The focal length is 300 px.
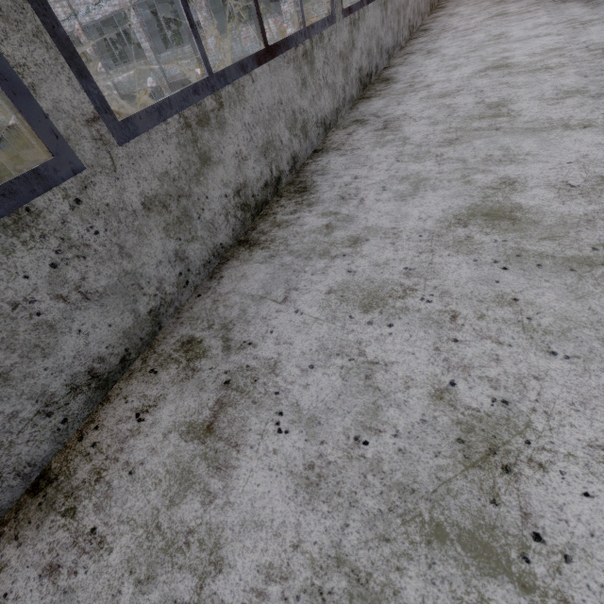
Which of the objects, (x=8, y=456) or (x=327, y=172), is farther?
(x=327, y=172)

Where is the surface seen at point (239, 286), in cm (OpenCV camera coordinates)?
(-36, -9, 175)

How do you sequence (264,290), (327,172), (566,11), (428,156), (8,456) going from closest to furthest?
(8,456) < (264,290) < (428,156) < (327,172) < (566,11)

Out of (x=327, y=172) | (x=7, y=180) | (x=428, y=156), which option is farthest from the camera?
(x=327, y=172)

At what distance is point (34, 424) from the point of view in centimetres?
118

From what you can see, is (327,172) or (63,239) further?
(327,172)

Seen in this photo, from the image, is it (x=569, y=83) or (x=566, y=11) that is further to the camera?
(x=566, y=11)

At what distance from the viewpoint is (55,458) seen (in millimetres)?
1247

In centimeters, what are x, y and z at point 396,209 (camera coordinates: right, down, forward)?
(60, -59, 192)

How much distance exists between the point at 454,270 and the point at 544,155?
1.26m

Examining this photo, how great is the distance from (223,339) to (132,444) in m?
0.56

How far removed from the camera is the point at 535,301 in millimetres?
1221

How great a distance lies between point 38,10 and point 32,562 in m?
1.85

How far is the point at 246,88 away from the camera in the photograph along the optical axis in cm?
201

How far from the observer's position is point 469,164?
2.08m

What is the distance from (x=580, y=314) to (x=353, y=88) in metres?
3.74

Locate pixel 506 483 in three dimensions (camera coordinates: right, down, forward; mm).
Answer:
(571, 508, 844)

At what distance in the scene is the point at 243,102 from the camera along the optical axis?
78.7 inches

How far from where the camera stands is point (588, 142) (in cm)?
192

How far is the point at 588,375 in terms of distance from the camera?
3.23 ft

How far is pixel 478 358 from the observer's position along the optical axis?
3.66 feet

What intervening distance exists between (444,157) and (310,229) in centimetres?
120

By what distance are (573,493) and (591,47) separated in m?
4.53
